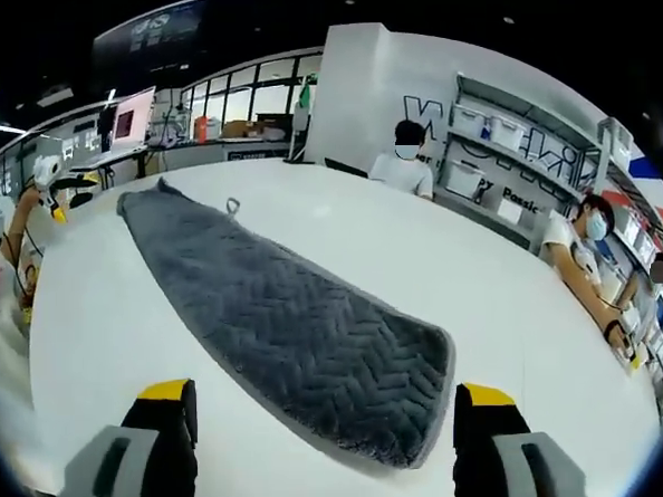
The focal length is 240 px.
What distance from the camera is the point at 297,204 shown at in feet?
1.755

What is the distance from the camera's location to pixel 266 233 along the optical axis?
38.0 cm

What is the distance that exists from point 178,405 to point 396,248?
0.405 metres

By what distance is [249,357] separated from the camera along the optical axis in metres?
0.166

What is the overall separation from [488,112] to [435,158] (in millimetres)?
859

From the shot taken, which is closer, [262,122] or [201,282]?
[201,282]

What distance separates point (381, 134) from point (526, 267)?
2.406 meters

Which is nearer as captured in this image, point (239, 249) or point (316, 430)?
point (316, 430)

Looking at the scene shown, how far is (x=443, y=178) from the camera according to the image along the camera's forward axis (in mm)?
1866

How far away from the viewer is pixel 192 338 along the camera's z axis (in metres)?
0.173

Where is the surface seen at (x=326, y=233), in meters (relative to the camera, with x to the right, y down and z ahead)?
(-0.009, -0.026, 0.418)

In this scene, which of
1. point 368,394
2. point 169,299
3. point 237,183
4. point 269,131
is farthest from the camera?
point 269,131

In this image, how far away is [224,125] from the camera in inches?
102.30

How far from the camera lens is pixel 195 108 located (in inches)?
181.64

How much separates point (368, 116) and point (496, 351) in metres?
2.872

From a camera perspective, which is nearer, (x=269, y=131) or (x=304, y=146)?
(x=269, y=131)

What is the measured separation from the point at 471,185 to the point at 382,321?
1.928 metres

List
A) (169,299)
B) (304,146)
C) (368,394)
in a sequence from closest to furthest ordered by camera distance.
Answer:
(368,394), (169,299), (304,146)

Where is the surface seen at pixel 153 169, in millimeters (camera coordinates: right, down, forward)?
(-1567, -761, 1564)

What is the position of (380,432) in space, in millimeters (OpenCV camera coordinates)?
(31, 114, 111)

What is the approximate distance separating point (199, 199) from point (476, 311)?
1.979 feet

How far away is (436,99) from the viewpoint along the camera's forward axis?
199.9 cm

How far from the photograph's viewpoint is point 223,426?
4.50 inches
